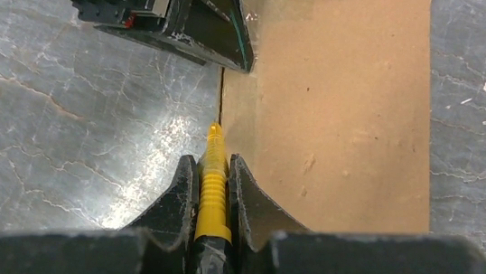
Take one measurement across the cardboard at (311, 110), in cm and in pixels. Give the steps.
True size: about 13.0 cm
Edge pixels: (220, 110), (429, 112)
Size in pixels = sqrt((429 - 220)^2 + (112 - 110)^2) = 209 px
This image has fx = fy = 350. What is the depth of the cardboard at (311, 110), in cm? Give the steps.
Depth = focal length * true size / size in pixels = 350 * 13.0 / 209 = 21.8 cm
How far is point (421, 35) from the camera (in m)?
0.22
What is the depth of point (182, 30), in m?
0.16
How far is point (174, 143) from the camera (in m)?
0.26
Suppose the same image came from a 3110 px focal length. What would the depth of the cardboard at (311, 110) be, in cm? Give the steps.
Depth = focal length * true size / size in pixels = 3110 * 13.0 / 209 = 193.4 cm
